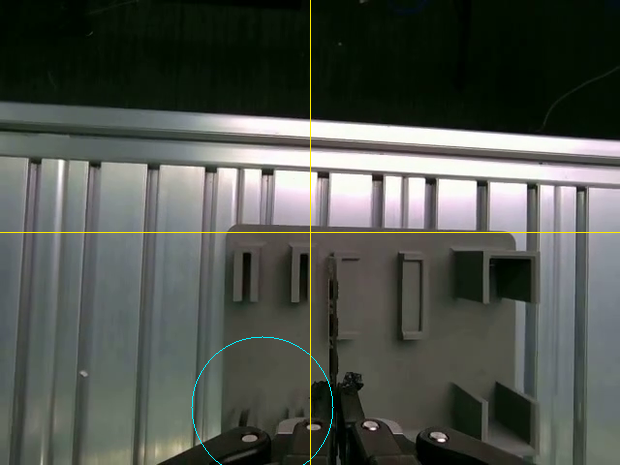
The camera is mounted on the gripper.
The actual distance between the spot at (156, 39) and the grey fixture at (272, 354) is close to 1114mm.
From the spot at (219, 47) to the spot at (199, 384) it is 1060mm.
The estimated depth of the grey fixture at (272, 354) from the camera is 262mm.
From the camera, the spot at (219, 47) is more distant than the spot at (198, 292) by 824mm.
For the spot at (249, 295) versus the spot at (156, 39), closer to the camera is the spot at (249, 295).
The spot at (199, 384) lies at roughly 264mm from the camera.
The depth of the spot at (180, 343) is 262mm.
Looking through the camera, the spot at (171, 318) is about 262mm away.
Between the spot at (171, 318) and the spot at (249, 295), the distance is 60mm.
